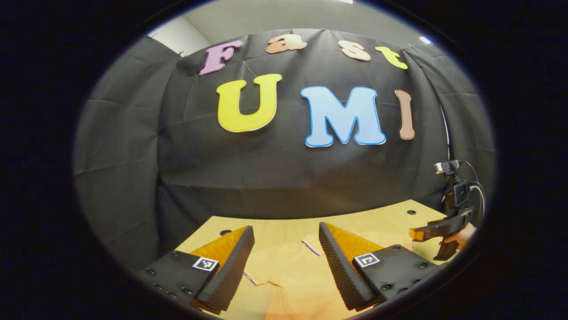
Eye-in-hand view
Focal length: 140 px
Does the spot at pixel x=175, y=89 fall at a range of less than 50 centimetres from the camera?
A: No
B: Yes
A: No
Kindly provide the distance between the spot at pixel x=304, y=147 and the spot at pixel x=395, y=199.
A: 63 centimetres
B: 161 centimetres
C: 101 centimetres
D: 39 centimetres
A: 63 centimetres
How far back from the lens is the spot at pixel x=304, y=147?
A: 90 centimetres
B: 126 centimetres
C: 64 centimetres
D: 46 centimetres
C: 64 centimetres
Find the depth of the spot at pixel x=395, y=199.
A: 38 centimetres
B: 95 centimetres
C: 60 centimetres
D: 24 centimetres
C: 60 centimetres
how far away is the spot at pixel x=315, y=119 from the camera in this shot
A: 14 centimetres
B: 62 centimetres
C: 30 centimetres
B: 62 centimetres
Determine whether the spot at pixel x=206, y=133 is located at a distance greater than 30 centimetres from the camera.
A: Yes
B: No
A: Yes
Let me know the depth of the spot at pixel x=390, y=102.
A: 25 centimetres
B: 55 centimetres
C: 12 centimetres
D: 5 centimetres
B: 55 centimetres
Estimate the distance from the camera to the spot at pixel x=356, y=70.
A: 59 centimetres
B: 126 centimetres
C: 27 centimetres
A: 59 centimetres
